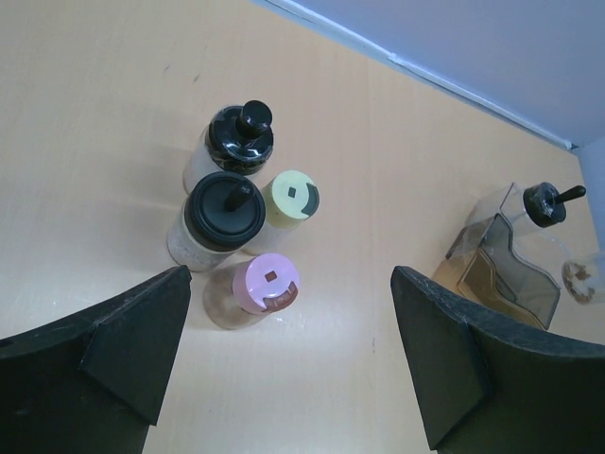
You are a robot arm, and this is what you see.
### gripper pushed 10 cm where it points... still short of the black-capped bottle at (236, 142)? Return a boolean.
True

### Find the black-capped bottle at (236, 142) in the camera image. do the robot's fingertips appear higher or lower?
Lower

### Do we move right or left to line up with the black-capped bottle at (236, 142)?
Left

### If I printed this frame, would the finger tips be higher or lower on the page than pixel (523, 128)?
Lower

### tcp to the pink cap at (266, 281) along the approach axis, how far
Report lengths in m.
0.071 m

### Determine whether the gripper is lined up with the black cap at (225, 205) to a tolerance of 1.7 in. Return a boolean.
False

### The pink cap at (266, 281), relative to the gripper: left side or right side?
Left

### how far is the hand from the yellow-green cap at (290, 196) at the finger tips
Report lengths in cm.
17.9 cm

